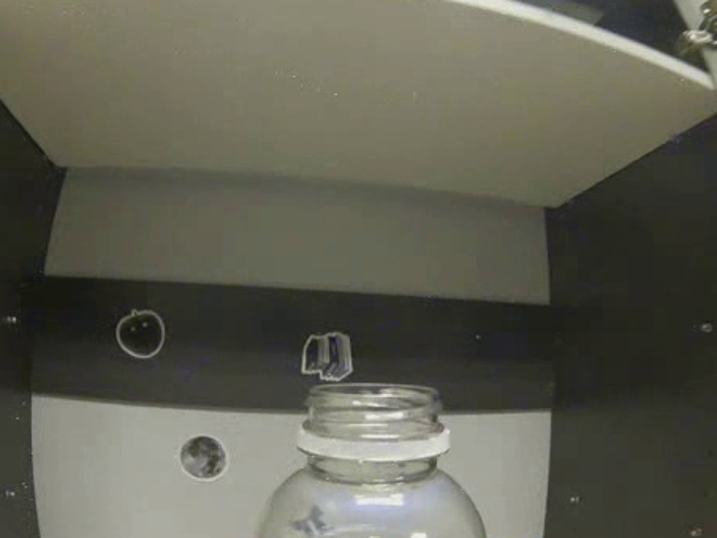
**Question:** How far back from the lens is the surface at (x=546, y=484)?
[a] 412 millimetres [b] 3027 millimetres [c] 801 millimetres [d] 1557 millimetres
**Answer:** [a] 412 millimetres

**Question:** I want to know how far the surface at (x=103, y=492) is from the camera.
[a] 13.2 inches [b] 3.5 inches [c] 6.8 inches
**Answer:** [a] 13.2 inches

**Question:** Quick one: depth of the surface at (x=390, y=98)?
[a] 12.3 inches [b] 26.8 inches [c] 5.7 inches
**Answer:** [a] 12.3 inches

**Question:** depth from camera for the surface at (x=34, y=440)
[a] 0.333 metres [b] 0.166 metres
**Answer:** [a] 0.333 metres

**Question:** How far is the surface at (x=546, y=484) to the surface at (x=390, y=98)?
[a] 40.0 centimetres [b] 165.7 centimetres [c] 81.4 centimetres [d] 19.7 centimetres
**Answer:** [a] 40.0 centimetres

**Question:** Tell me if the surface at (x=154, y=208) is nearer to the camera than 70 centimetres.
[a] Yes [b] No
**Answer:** [a] Yes

